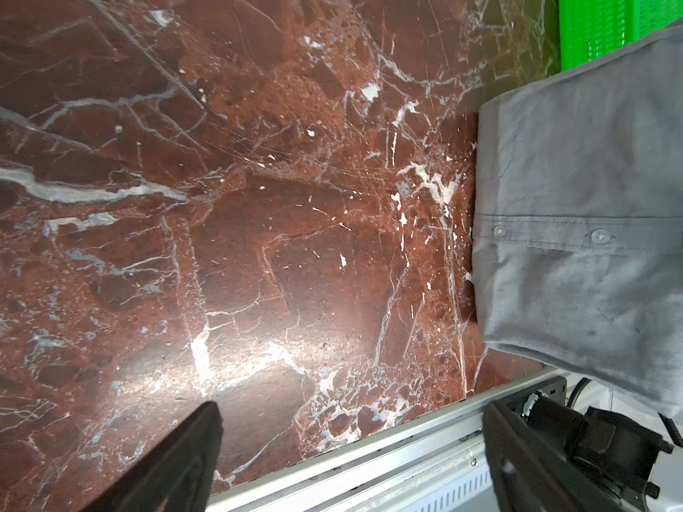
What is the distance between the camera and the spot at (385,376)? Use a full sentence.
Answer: The distance between the lens and the spot at (385,376) is 31.5 centimeters.
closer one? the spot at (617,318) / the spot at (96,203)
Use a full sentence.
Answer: Of the spot at (96,203) and the spot at (617,318), the one nearer the lens is the spot at (96,203).
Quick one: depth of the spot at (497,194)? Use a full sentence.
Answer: The distance between the camera and the spot at (497,194) comes out to 31.8 centimeters.
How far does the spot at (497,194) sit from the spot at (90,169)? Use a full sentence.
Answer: distance from the spot at (90,169) to the spot at (497,194) is roughly 36.2 centimeters
